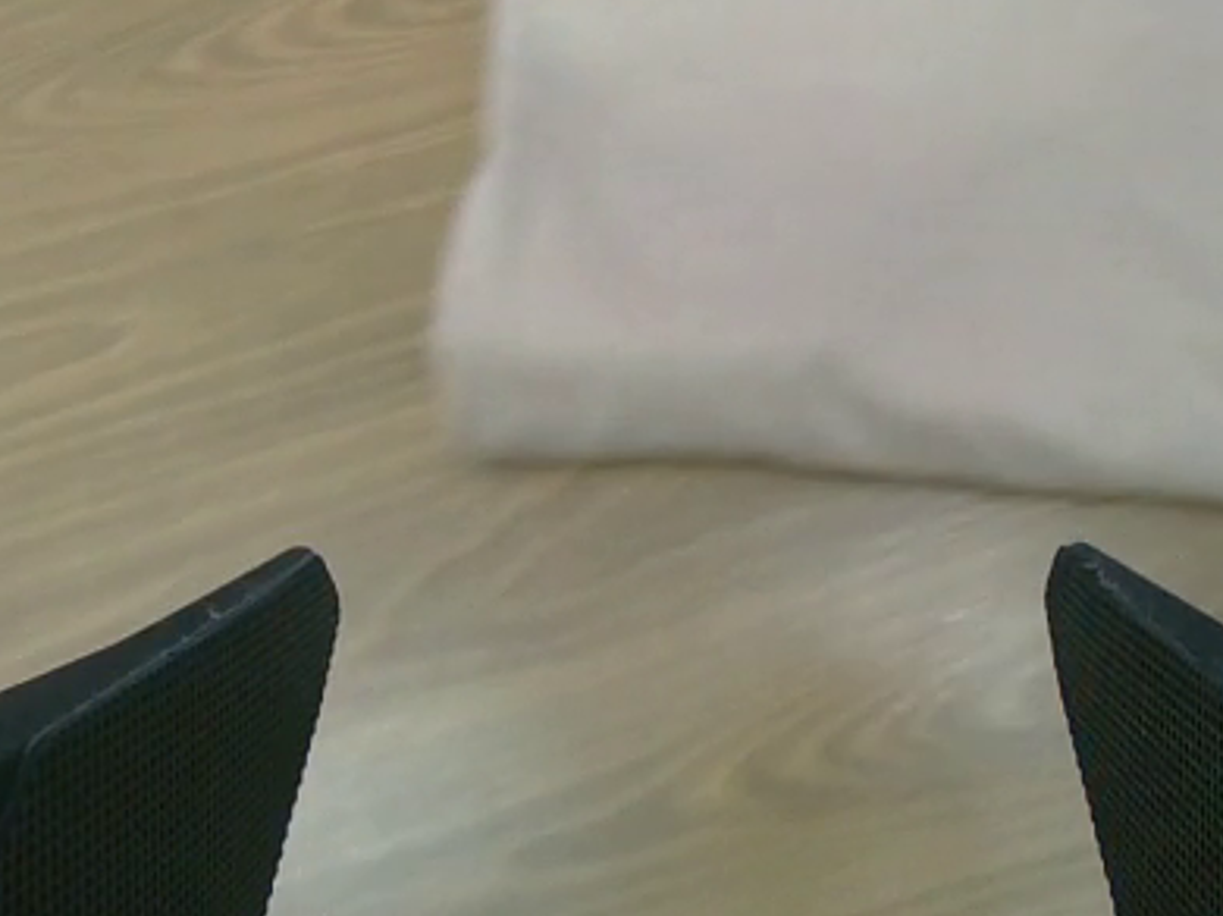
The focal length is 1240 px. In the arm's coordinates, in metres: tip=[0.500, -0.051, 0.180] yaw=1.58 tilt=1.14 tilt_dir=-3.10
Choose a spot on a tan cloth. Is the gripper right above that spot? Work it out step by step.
Tan cloth: pixel (951, 101)
Going straight down, the gripper lands at: (760, 664)
Gap right in the image: about 0.051 m
Gap up in the image: about 0.133 m
Image right, in the arm's axes = (cos(yaw), sin(yaw)) = (cos(1.58), sin(1.58)) = (-0.009, 1.000)
Image up, in the arm's axes = (-sin(yaw), cos(yaw)) = (-1.000, -0.009)
Move = gap right * image right + gap up * image up = 0.051 * (-0.009, 1.000) + 0.133 * (-1.000, -0.009) = (-0.133, 0.050) m
Goal = tip + move = (0.500, -0.051) + (-0.133, 0.050) = (0.367, -0.001) m
Distance to move = sqrt((-0.133)^2 + 0.050^2) = 0.142 m
Lined up (within 0.02 m)? 0.142 >= 0.02, so no
